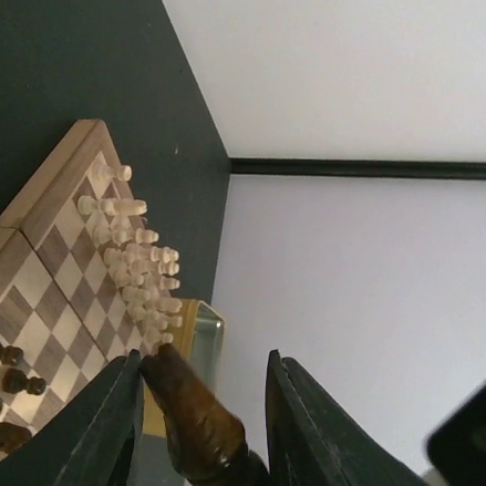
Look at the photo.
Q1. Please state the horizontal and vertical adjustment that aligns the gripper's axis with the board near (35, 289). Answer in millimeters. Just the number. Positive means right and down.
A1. (-125, 105)

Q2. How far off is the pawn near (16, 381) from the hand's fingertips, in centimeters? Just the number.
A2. 24.1

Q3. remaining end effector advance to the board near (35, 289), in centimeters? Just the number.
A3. 19.2

